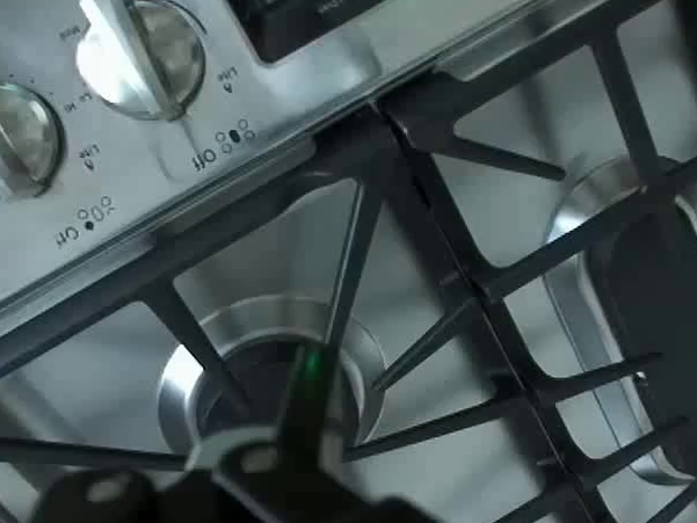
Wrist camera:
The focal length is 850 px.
Input: Tell me how far into the scene the stove at (x=409, y=29) sits, measured from the camera. Answer in a sentence.
Output: The range from the camera to the stove at (x=409, y=29) is 34.9 cm.
Input: Range to the spot at (x=176, y=165)? Answer in a sentence.
Output: The range from the camera to the spot at (x=176, y=165) is 35.8 cm.
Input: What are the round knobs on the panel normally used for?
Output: They are turned to light the burners and adjust the heat.
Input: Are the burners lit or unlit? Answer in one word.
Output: Unlit
Input: In the actual world, the spot at (x=63, y=153) is how far from the stove at (x=409, y=29)? Answer in a sentence.
Output: The real-world distance between the spot at (x=63, y=153) and the stove at (x=409, y=29) is approximately 14.9 cm.
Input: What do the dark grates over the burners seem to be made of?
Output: Black metal, likely cast iron
Input: How far from the camera would you say the spot at (x=660, y=365) is? Answer in a sentence.
Output: Seen from the camera, the spot at (x=660, y=365) lies at a depth of 49.6 cm.
